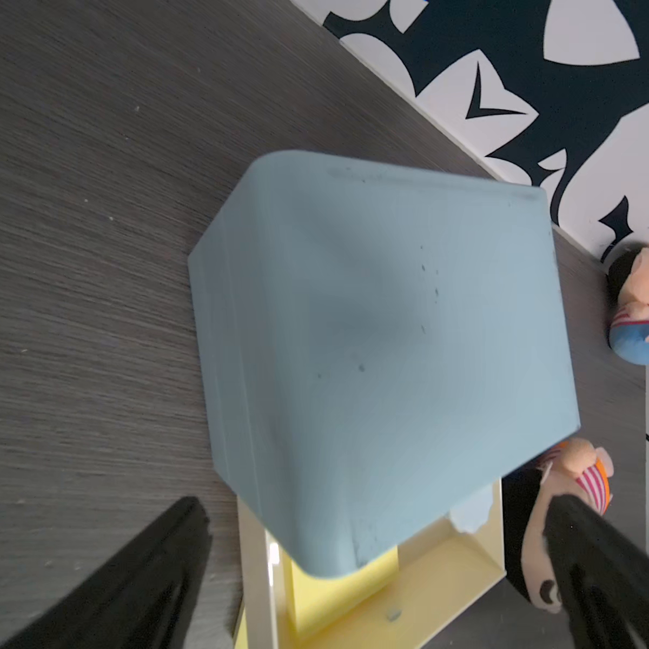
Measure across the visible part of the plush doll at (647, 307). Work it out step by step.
Actual size: about 16.9 cm
Opposite edges: (646, 247), (648, 364)
Size in pixels = sqrt((648 - 646)^2 + (364 - 247)^2) = 117 px
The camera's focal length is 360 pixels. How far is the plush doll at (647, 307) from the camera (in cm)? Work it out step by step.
Distance = focal length * actual size / size in pixels = 360 * 16.9 / 117 = 52.0 cm
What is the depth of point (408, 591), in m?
0.24
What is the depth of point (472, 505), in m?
0.17
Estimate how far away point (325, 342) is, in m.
0.12
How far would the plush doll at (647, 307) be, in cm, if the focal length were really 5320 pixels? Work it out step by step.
Distance = focal length * actual size / size in pixels = 5320 * 16.9 / 117 = 768.4 cm
